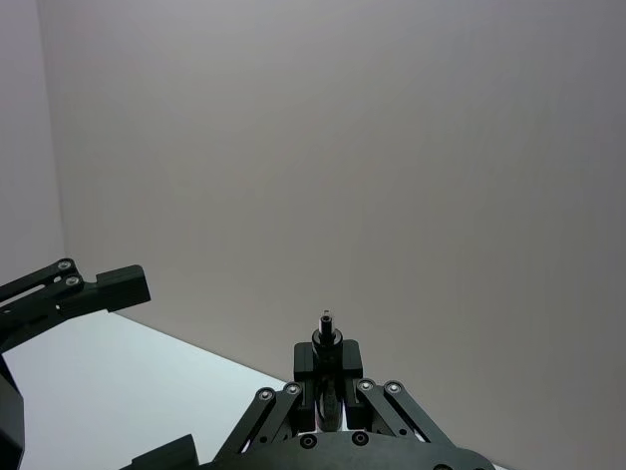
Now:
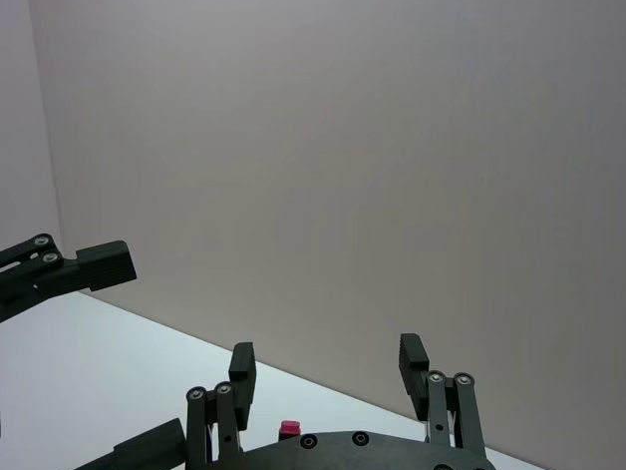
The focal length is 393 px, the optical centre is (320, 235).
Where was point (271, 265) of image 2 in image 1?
[273, 276]
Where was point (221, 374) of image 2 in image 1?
[223, 383]
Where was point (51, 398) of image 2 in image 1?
[56, 406]
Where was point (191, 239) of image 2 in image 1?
[194, 250]
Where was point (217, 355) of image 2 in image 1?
[219, 364]
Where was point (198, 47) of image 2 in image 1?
[204, 65]
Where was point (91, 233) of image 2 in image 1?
[95, 242]
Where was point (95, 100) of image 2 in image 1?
[101, 114]
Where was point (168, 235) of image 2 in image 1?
[172, 245]
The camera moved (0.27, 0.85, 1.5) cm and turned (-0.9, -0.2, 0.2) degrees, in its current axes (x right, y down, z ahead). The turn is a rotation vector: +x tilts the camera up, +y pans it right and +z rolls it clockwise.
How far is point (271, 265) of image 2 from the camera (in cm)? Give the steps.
In image 1: (273, 276)
Lens distortion: small
With the camera's turn undone = (273, 276) rotated by (0.9, 0.2, -0.2) degrees = (275, 270)
Disparity in y = 270 - 265 = 5 px, too small to triangulate
Estimated depth: about 56.3 cm
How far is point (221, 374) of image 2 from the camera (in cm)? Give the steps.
In image 1: (223, 383)
Lens distortion: small
With the camera's turn undone = (223, 383) rotated by (0.9, 0.2, -0.2) degrees = (226, 376)
Disparity in x = 226 - 221 = 5 px, too small to triangulate
Estimated depth: about 56.9 cm
